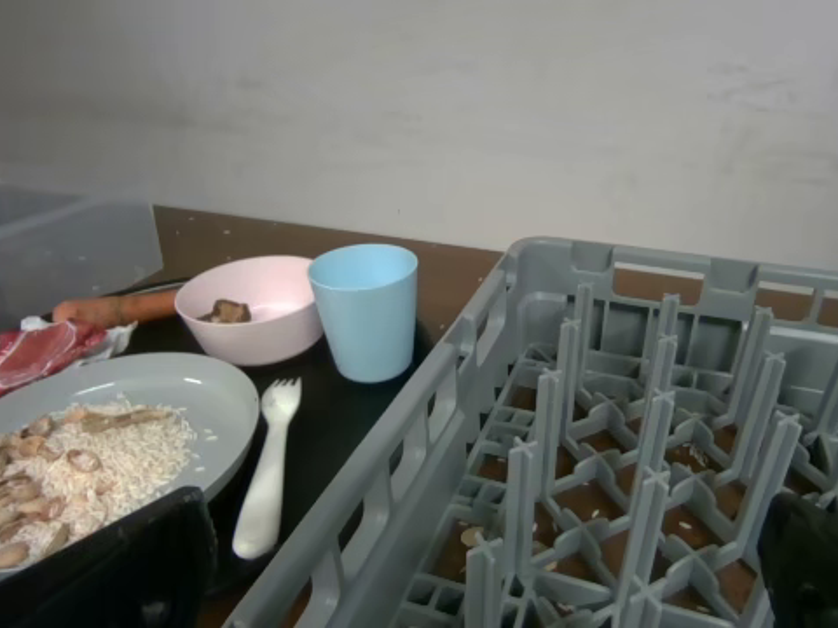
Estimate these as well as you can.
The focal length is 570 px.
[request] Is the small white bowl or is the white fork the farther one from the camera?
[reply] The small white bowl is further.
